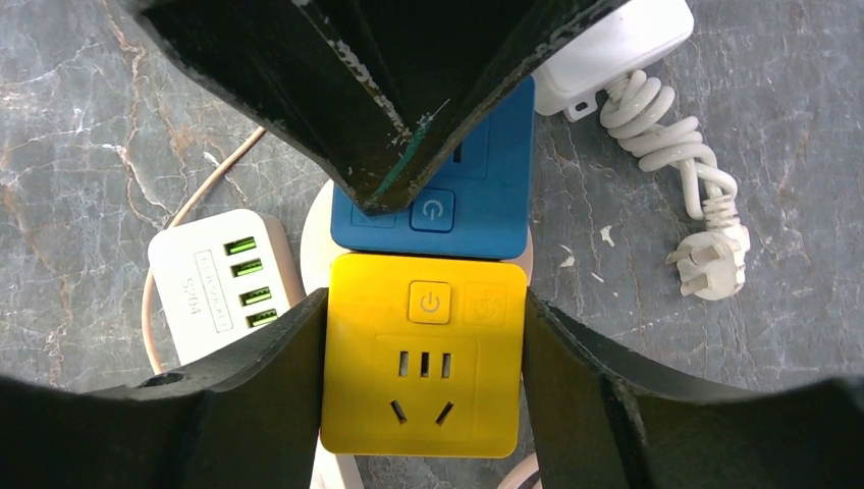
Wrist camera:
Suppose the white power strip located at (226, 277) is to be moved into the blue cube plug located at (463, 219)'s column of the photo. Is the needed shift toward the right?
yes
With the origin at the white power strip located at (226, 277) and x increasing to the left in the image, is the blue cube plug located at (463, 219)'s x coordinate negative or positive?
negative
